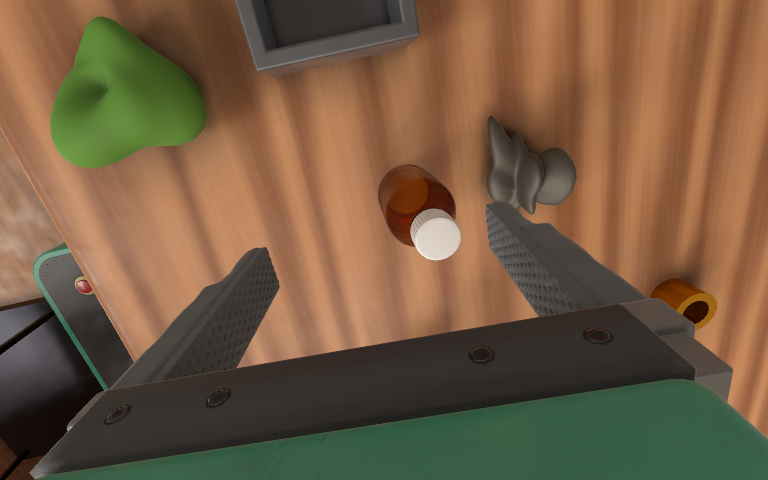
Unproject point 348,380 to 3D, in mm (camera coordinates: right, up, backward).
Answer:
(-7, -26, -67)

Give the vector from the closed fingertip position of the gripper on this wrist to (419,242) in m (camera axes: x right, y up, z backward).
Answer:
(0.022, 0.002, -0.012)

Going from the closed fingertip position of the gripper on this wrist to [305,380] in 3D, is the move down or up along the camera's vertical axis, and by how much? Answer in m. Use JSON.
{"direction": "down", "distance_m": 0.023}

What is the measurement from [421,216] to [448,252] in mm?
25

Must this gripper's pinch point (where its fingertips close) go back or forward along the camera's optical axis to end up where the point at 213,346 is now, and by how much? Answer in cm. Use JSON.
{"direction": "back", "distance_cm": 6.3}

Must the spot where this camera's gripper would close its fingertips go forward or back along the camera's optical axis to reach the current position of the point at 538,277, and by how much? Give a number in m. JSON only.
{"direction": "back", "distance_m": 0.068}

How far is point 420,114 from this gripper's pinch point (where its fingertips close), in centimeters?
14.1

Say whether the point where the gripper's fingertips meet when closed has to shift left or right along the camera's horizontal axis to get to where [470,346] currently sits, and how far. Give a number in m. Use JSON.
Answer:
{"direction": "right", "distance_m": 0.019}

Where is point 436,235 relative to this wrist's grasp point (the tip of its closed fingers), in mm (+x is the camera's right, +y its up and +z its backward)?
(31, 6, -11)

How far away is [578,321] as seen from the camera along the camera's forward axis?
0.07 m

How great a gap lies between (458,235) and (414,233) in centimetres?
2.4

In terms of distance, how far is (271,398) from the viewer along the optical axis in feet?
0.22

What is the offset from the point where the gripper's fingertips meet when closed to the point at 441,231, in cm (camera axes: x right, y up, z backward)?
(3.4, 0.8, -1.1)

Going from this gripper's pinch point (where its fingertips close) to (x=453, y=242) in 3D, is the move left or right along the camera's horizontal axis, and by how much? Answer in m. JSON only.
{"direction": "right", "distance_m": 0.041}

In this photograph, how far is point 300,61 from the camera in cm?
21.5

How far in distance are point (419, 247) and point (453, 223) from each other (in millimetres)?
22

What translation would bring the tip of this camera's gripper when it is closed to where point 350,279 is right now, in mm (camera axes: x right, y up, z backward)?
(-27, -31, -137)

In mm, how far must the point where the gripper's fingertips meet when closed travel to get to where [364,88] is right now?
143

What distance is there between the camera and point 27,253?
1053 millimetres

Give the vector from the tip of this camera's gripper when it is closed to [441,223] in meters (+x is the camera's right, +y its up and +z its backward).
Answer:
(0.034, 0.013, -0.009)
